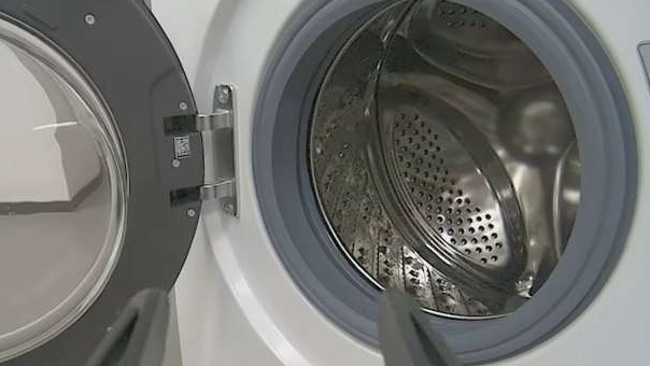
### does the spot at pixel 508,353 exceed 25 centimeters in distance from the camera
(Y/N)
Y.

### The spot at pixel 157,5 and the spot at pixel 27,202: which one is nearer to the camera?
The spot at pixel 27,202.

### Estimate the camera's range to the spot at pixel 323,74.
58.4 centimeters.

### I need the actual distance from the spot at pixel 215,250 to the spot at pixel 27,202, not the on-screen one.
23.0 centimeters.

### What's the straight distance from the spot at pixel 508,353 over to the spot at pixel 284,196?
27.3 centimeters.

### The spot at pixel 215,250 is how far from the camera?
61.8 centimeters.

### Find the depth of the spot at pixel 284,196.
58.2 centimeters.

